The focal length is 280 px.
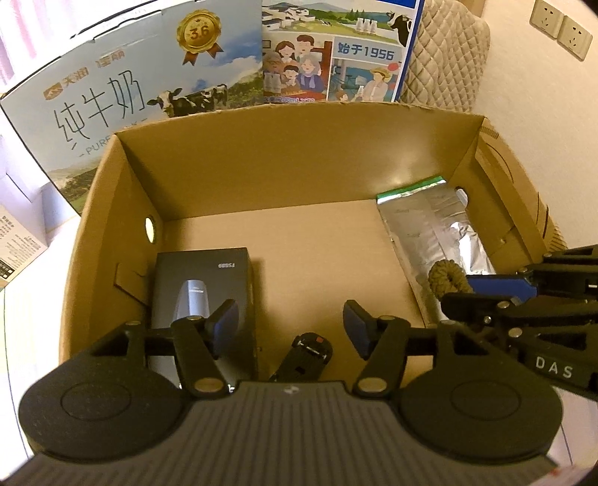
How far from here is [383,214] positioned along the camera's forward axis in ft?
0.948

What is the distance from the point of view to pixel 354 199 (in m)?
0.303

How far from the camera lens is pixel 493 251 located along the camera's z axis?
0.222 meters

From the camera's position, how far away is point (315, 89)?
0.359m

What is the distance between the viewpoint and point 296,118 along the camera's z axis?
198 mm

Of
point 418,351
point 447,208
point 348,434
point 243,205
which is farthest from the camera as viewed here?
point 243,205

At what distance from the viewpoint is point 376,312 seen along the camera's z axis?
0.797ft

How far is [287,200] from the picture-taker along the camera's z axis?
0.288 meters

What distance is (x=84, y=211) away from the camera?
0.455 ft

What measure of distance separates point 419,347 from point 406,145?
0.667 ft

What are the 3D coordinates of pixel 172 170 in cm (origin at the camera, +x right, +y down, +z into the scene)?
(-10.4, -5.8, 22.2)

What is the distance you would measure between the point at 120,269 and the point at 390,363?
0.178 metres

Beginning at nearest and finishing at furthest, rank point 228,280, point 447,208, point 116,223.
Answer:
point 116,223
point 228,280
point 447,208

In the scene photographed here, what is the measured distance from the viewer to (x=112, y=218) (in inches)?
6.44

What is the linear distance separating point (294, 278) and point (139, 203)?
0.516 feet

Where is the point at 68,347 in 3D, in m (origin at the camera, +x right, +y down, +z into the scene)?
(-0.115, 0.056, 0.100)

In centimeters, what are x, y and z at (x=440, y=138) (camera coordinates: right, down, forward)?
(14.2, -9.5, 22.7)

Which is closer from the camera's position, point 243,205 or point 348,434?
point 348,434

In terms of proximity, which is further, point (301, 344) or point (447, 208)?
point (447, 208)

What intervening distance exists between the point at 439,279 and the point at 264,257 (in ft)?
0.533

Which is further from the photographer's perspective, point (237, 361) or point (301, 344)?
point (301, 344)

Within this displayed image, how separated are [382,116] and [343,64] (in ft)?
0.583

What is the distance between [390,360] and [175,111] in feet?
0.981
